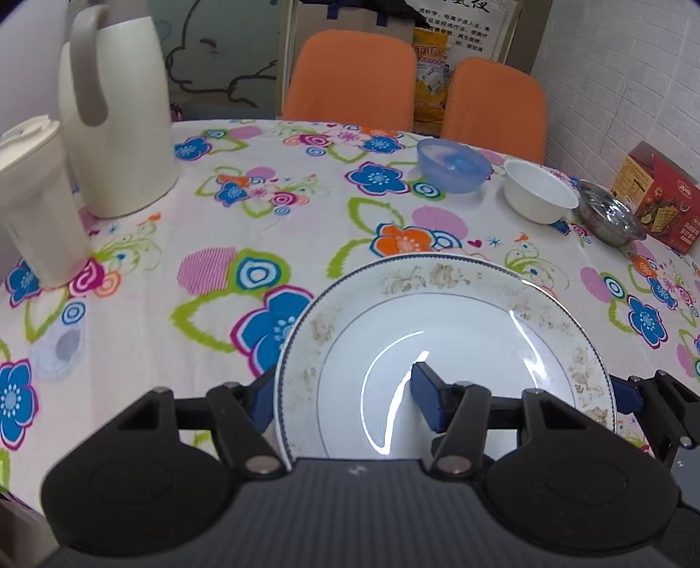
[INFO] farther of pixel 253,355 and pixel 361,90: Pixel 361,90
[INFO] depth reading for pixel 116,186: 252mm
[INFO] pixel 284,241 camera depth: 283mm
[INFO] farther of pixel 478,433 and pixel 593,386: Pixel 593,386
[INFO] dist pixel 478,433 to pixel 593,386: 118mm
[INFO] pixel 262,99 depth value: 1252mm
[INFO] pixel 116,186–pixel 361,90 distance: 736mm
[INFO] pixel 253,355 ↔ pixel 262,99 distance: 1439mm
